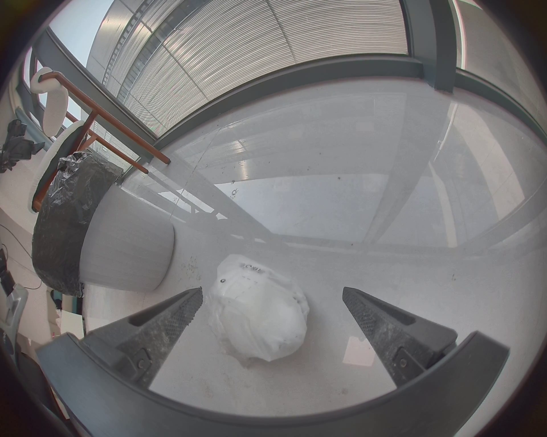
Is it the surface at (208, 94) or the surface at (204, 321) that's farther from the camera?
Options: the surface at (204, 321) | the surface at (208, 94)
the surface at (208, 94)
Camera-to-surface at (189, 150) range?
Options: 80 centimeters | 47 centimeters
47 centimeters
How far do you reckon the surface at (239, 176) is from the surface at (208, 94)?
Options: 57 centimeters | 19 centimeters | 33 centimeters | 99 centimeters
57 centimeters
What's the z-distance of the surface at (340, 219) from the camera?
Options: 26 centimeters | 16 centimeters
16 centimeters
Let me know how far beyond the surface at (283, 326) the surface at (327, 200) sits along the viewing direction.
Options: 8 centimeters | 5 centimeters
8 centimeters
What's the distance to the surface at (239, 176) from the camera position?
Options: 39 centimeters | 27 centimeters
27 centimeters
